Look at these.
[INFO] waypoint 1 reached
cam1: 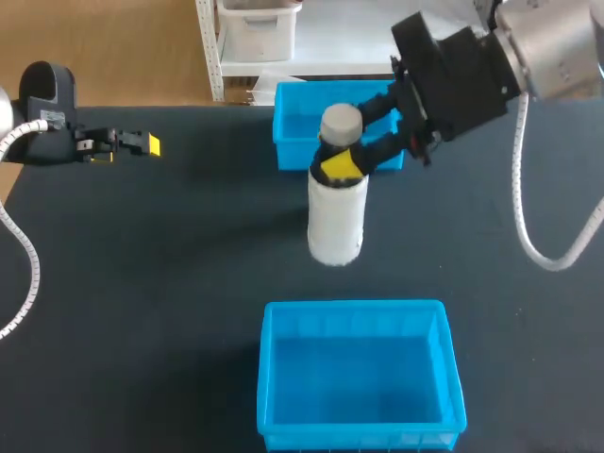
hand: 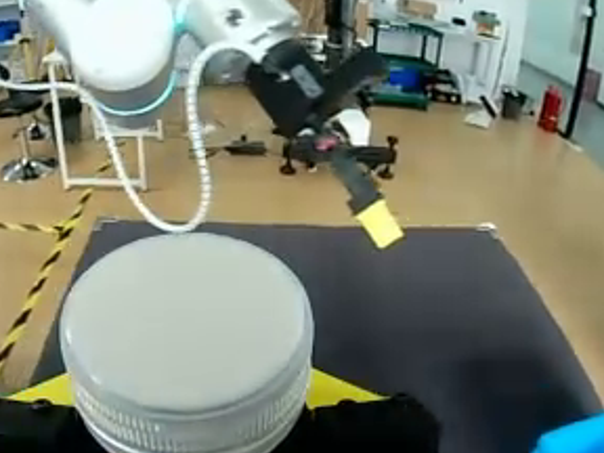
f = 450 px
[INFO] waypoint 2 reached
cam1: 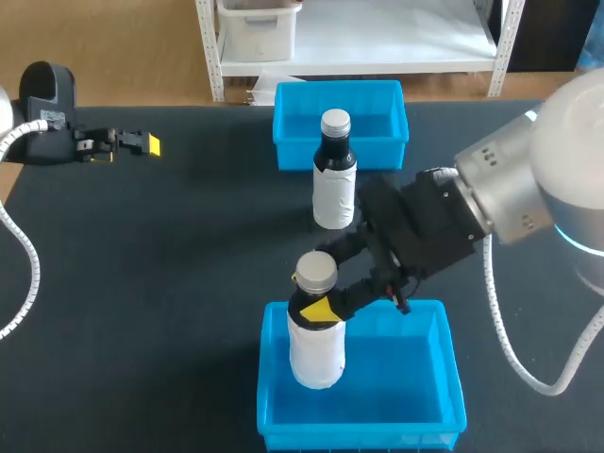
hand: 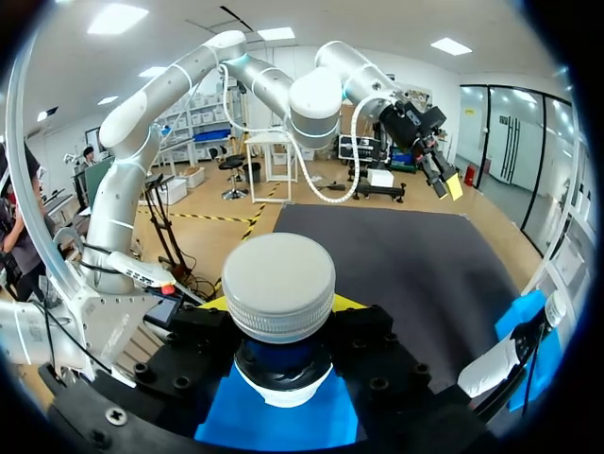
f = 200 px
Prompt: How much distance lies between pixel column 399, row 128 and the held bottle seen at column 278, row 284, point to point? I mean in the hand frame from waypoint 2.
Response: About 322 millimeters.

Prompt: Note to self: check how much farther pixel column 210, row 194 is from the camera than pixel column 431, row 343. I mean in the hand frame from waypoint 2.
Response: Estimated 2228 millimeters.

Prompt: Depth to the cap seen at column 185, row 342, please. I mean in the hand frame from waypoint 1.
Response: Maybe 70 millimeters.

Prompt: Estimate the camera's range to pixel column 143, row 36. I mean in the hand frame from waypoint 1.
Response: Its depth is about 352 millimeters.

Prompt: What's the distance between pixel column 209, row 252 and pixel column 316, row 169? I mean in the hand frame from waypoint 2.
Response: Roughly 2300 millimeters in a straight line.

